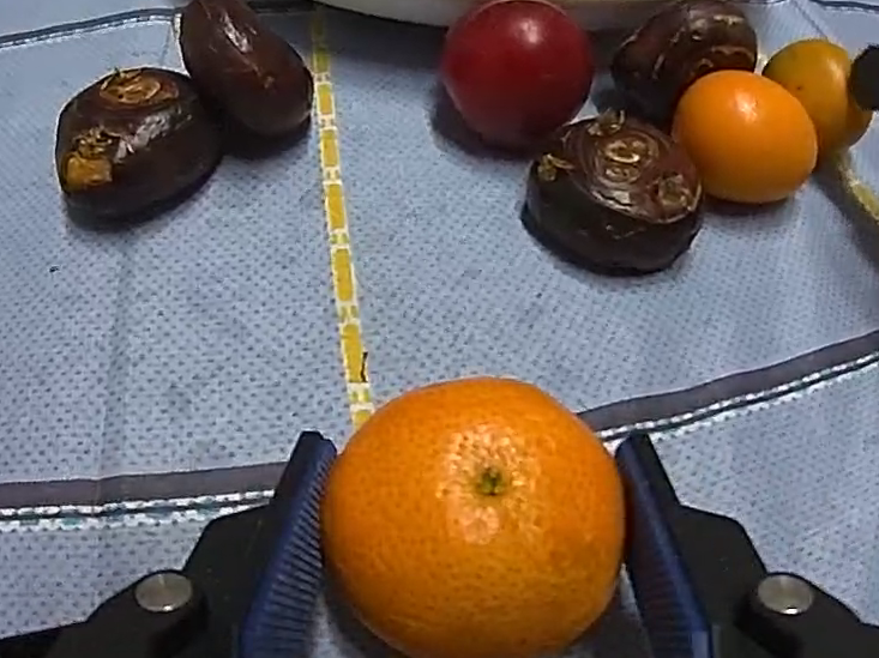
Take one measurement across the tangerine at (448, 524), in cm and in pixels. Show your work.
Real span ≈ 4.2 cm
Opposite edges: (321, 524), (624, 524)
Span in the image = 624 − 321 = 303 px
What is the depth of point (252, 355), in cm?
14.8
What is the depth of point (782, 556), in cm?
13.0
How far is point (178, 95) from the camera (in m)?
0.16
